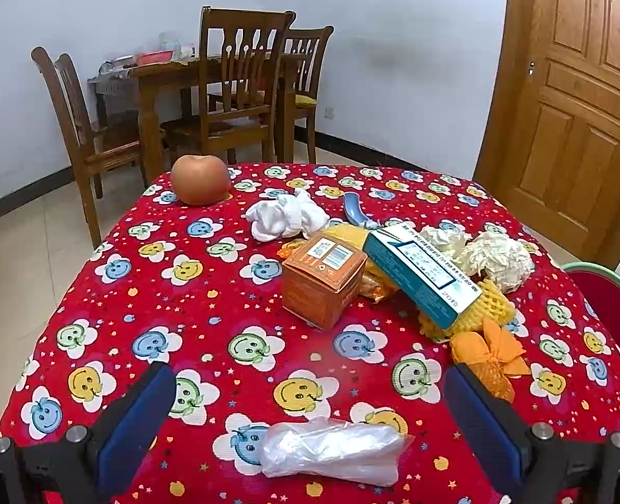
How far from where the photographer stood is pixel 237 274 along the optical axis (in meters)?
0.273

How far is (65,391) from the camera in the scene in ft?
0.509

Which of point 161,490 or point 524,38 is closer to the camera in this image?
point 161,490

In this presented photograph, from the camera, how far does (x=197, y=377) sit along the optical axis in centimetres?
18.5

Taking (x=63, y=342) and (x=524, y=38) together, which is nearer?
(x=63, y=342)

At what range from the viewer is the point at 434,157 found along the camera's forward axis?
68.81 inches

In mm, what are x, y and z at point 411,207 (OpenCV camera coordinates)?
(132, -59, 401)

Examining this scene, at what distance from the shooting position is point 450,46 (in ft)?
4.435

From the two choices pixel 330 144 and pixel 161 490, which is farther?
pixel 330 144

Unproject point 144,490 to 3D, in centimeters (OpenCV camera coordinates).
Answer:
(-9.0, 12.6, 11.8)

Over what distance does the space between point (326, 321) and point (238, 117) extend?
1.190 metres

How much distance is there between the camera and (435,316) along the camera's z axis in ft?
0.663

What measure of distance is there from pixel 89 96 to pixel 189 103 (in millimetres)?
808

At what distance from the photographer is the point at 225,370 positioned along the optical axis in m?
0.192

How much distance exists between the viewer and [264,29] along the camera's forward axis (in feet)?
3.277

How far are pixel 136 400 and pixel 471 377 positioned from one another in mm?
105

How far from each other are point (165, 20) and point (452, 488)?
2.646 m

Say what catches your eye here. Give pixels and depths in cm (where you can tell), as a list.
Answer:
- red smiley tablecloth (223, 303): 24.4 cm
- apple (200, 179): 35.9 cm
- table (150, 94): 95.8 cm
- white tissue (288, 215): 30.3 cm
- crumpled clear plastic bag (334, 452)
- orange box (321, 283): 20.3 cm
